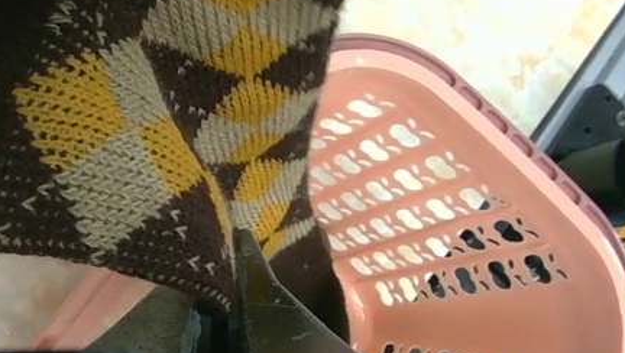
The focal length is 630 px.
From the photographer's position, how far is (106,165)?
77mm

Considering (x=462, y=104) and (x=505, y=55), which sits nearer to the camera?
(x=462, y=104)

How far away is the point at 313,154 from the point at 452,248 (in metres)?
0.085

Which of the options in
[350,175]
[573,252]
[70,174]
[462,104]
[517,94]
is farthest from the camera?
[517,94]

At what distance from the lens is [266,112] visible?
0.116 meters

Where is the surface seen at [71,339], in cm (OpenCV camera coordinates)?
(-7.4, 5.0, 18.3)

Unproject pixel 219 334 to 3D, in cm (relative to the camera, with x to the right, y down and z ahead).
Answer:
(-1.3, 2.2, 8.7)

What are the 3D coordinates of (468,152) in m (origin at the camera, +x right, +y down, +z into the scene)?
(0.063, -0.010, 0.271)

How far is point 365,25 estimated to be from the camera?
466 millimetres

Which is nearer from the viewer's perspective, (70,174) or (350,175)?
(70,174)

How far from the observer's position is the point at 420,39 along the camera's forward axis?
0.486m

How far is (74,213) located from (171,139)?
0.018 metres

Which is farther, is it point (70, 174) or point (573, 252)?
point (573, 252)

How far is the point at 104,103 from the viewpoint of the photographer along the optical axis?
0.078 m

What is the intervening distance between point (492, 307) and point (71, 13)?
29.7cm

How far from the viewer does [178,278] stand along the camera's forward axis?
0.279ft

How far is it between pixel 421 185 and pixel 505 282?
68 millimetres

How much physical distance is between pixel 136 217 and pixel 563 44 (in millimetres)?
540

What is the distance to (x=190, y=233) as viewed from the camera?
0.086 meters

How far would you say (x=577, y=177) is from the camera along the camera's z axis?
1.544 ft

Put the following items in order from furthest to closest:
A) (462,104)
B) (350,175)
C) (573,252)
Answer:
(350,175)
(573,252)
(462,104)

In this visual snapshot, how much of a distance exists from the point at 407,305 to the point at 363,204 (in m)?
0.078

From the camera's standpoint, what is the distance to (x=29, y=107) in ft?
0.239
